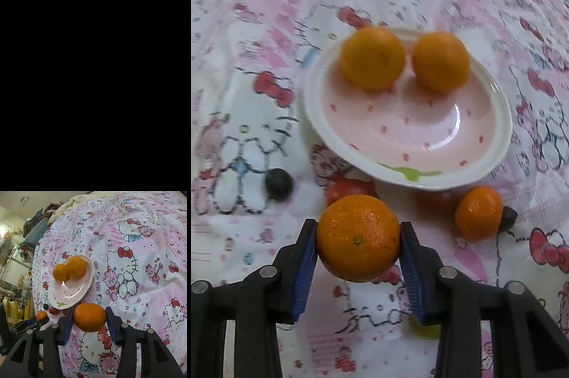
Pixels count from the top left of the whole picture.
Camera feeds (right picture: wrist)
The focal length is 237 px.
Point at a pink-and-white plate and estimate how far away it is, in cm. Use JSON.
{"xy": [433, 136], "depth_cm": 20.9}
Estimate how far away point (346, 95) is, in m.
0.217
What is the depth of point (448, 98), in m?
0.227
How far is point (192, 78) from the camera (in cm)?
22.6
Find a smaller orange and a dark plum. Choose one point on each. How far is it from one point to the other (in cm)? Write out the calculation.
Smaller orange: pixel (479, 212), depth ≈ 15.0 cm
Dark plum: pixel (277, 183), depth ≈ 16.8 cm
Gap in the image plane ≈ 14.6 cm
Depth gap = 16.8 - 15.0 = 1.8 cm
Straight-line distance = √(gap in the image plane² + depth gap²) = √(14.6² + 1.8²) = 14.7 cm
